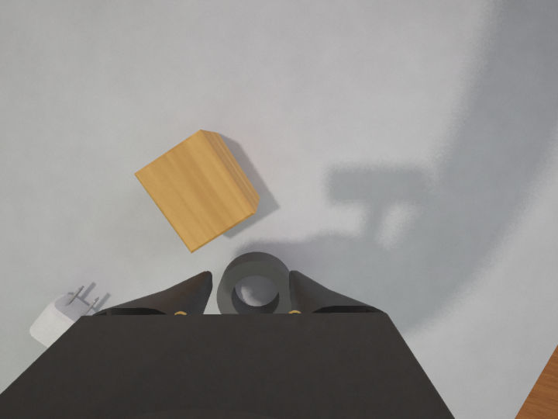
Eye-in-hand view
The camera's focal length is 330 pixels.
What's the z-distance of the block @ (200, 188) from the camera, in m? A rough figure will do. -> 0.17
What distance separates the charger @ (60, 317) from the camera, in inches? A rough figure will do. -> 8
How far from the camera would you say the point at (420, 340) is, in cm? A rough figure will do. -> 25
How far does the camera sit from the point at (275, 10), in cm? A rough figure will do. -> 20
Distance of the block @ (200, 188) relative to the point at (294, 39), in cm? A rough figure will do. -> 11
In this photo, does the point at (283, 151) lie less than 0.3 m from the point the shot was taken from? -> Yes
